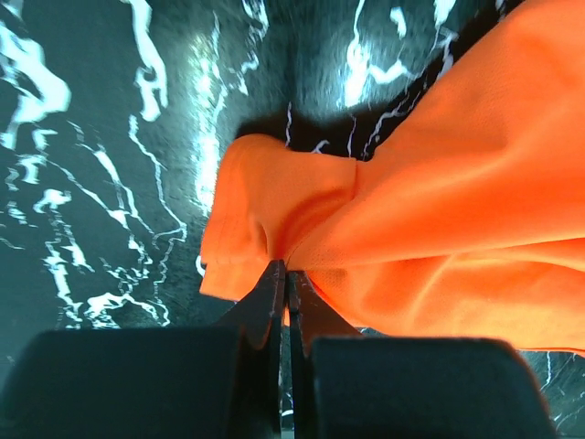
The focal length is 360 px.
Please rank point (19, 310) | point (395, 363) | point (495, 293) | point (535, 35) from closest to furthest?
point (395, 363)
point (535, 35)
point (495, 293)
point (19, 310)

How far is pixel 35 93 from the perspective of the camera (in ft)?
0.536

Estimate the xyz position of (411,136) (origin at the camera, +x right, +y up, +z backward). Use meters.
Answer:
(0.052, 0.038, -0.156)

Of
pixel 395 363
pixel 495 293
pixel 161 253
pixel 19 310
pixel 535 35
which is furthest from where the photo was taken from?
pixel 19 310

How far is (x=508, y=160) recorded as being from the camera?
0.471 feet

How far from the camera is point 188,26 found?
0.150m

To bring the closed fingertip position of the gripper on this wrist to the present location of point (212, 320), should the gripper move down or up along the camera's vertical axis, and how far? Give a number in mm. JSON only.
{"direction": "down", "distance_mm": 48}

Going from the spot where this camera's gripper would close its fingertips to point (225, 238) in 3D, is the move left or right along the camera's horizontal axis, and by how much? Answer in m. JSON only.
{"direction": "left", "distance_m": 0.031}

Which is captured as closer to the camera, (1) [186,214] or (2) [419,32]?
(2) [419,32]

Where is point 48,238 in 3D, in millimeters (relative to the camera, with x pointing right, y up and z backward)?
(-143, -9, -206)

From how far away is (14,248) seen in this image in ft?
0.689

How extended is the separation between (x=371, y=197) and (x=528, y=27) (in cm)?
8.9

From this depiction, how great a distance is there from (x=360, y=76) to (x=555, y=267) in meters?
0.146

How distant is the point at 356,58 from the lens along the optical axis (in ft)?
0.520

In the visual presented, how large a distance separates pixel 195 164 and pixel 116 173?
0.138 ft

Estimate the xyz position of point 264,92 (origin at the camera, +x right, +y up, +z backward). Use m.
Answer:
(-0.014, 0.061, -0.166)

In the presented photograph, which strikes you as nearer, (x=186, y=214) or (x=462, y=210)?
(x=462, y=210)

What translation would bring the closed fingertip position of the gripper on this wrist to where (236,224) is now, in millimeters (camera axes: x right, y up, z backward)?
(-25, 19, -20)

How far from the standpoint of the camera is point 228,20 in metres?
0.150

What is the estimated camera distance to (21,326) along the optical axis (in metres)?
0.245

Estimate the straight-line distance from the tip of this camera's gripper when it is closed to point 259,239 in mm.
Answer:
23

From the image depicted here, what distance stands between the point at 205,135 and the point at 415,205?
10.5 cm

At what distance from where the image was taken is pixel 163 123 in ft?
0.565

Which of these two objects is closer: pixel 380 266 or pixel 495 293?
pixel 380 266

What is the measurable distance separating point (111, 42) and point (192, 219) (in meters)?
0.093

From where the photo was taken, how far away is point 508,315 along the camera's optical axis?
194 mm

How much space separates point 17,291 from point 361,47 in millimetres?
252
